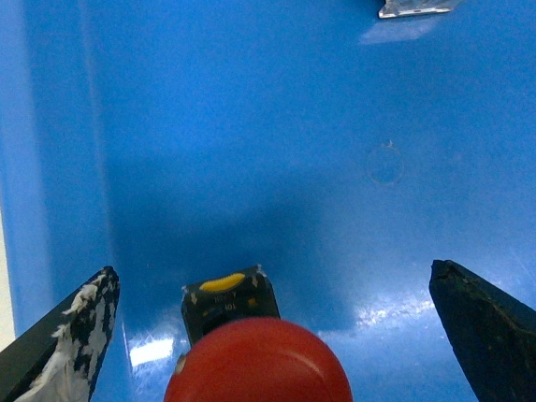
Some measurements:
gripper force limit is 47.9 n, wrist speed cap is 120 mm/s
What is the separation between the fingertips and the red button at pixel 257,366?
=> 3.2 cm
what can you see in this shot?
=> a round red thing, a dark block with a yellow patch, dark gripper fingers, a bit of something shiny at the top, and a blue surface.
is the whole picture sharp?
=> no, it's a bit soft and blurry
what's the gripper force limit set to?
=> 47.9 n
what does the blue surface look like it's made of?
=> smooth, shiny plastic
